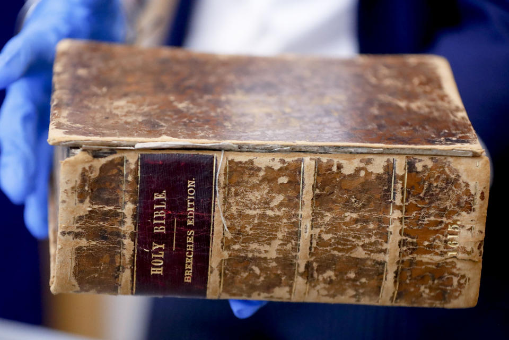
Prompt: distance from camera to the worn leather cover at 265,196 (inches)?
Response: Around 13.2 inches

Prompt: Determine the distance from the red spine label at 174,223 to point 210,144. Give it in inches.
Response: Around 1.8 inches

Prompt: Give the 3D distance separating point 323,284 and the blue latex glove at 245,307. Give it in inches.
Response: Around 2.0 inches

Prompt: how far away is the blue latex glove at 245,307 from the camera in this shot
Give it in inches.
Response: Around 14.9 inches

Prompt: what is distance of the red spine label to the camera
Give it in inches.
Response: Around 13.3 inches

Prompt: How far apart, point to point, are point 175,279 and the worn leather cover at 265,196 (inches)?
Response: Around 2.6 inches

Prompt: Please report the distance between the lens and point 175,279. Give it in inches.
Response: Around 13.7 inches

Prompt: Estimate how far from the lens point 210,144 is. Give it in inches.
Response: Around 12.8 inches

